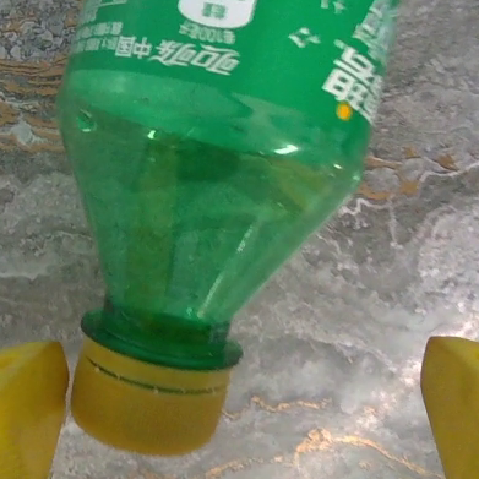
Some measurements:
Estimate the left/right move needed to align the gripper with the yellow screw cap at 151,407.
1.6 centimetres left.
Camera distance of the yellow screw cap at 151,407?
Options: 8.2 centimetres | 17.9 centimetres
8.2 centimetres
